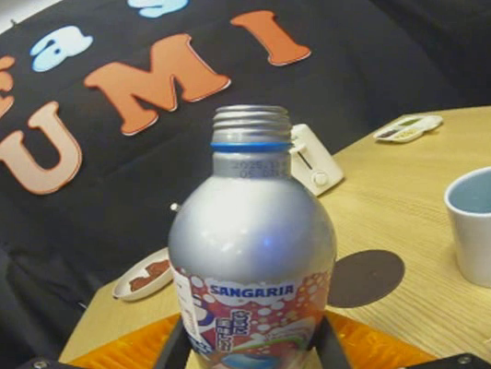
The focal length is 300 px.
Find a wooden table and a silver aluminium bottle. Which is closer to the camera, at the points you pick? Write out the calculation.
Wooden table: at (475, 328), depth ≈ 13.9 cm
Silver aluminium bottle: at (251, 236), depth ≈ 9.3 cm
Comparison: 9.3 < 13.9
Closer to the camera: silver aluminium bottle
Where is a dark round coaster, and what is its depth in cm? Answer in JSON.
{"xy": [366, 278], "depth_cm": 25.7}
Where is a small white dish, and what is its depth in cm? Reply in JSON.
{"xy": [139, 271], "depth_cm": 65.5}
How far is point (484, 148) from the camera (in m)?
0.31
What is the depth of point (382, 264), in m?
0.26
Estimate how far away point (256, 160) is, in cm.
9.9
